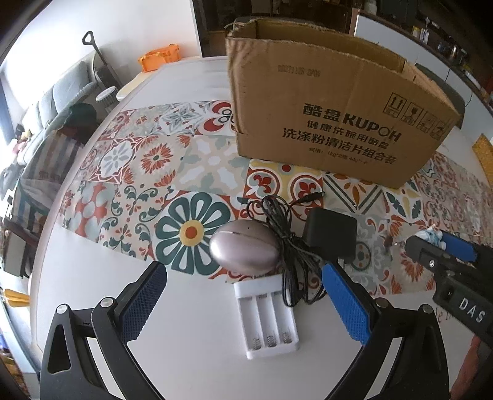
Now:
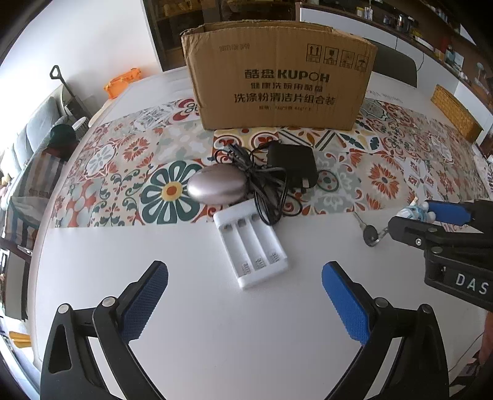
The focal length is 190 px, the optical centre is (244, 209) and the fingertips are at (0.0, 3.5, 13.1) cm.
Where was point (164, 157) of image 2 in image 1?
[187, 181]
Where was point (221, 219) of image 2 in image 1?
[242, 291]
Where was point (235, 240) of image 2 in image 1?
[252, 313]
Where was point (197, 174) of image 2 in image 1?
[225, 232]
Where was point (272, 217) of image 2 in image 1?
[296, 300]
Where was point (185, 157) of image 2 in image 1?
[211, 189]
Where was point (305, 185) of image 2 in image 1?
[339, 263]
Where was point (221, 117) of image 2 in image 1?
[262, 148]
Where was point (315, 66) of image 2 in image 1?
[390, 121]
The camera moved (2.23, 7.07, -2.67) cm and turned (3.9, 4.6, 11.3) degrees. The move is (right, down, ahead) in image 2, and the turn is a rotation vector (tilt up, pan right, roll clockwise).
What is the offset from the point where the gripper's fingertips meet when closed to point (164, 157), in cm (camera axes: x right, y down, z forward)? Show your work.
Same point in image 1: (187, 181)
Lens distortion: too large to triangulate
Depth by eye ≈ 24.4 cm
Right of the camera ≈ -11.3 cm
Down from the camera ≈ -7.3 cm
Offset = (right, down, depth) - fingertips = (-11.3, -7.3, 24.4) - (0.0, 3.5, 13.1) = (-11.3, -10.8, 11.3) cm
If I closed now, would that point be between the fingertips? no
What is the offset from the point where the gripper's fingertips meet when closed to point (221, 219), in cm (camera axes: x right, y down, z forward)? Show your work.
Same point in image 1: (242, 291)
Lens distortion: small
Without the rotation = (242, 291) rotated by (-3.9, -4.6, -11.3) degrees = (244, 307)
Disparity in y = 307 - 219 = 88 px
Pixels from centre = 307 - 209 = 98 px
Depth = (focal length × move down - pixels from centre × move ahead) / disparity = (190 × 7.07 - 98 × (-2.67)) / 88 = (1343.3 - (-261.66)) / 88 = 1604.96 / 88 = 18.2 cm
Right of the camera = (x - centre x) × depth / focal length = (221 - 244) × 18.2 / 190 = -2.2 cm
Down from the camera = (y - centre y) × depth / focal length = (219 - 209) × 18.2 / 190 = 1.0 cm
Offset = (right, down, depth) - fingertips = (-2.2, 1.0, 18.2) - (0.0, 3.5, 13.1) = (-2.2, -2.5, 5.1) cm
If I closed now, would that point be between the fingertips? no
